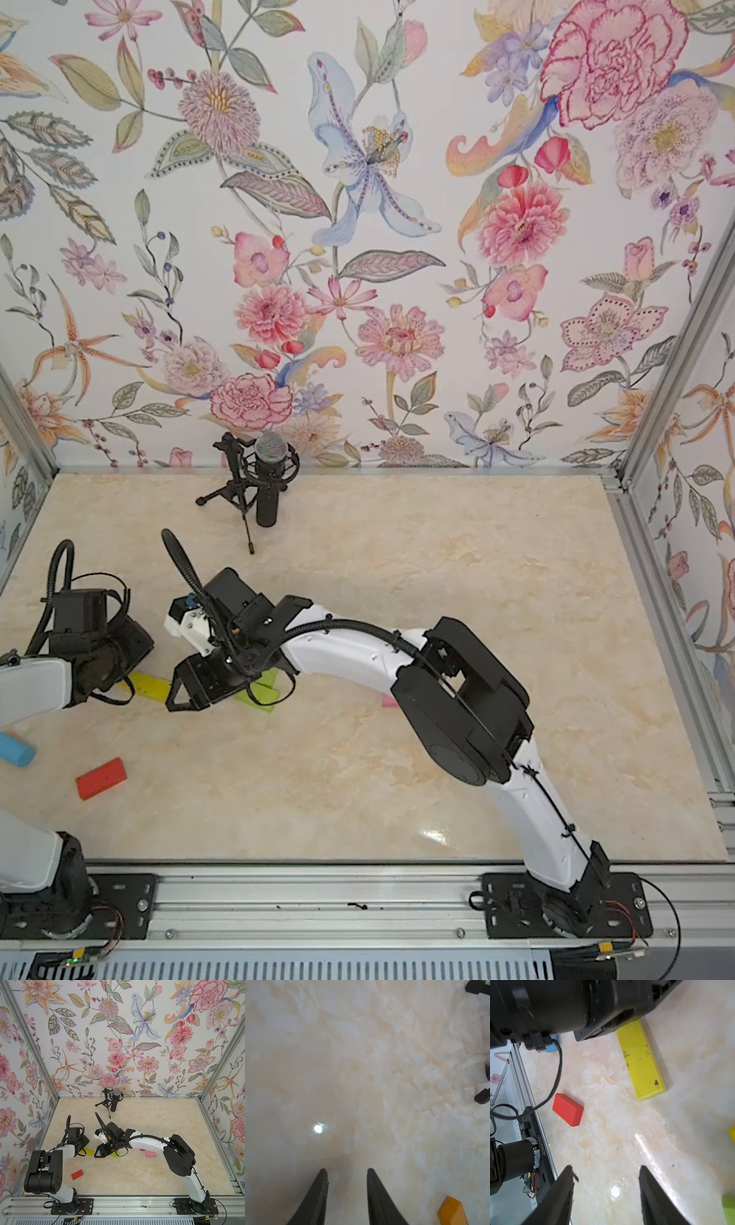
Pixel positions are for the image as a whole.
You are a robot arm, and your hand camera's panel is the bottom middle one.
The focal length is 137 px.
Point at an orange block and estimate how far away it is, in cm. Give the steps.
Location: (452, 1211)
Edges: (439, 1210), (464, 1210)
Apparent size = 464 − 439 = 25 px
Physical size ≈ 2.8 cm
Distance from the camera = focal length × physical size ÷ apparent size = 137 × 2.8 ÷ 25 = 15.3 cm
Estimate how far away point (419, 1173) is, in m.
0.146
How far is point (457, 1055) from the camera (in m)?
0.195
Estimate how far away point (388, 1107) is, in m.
0.129
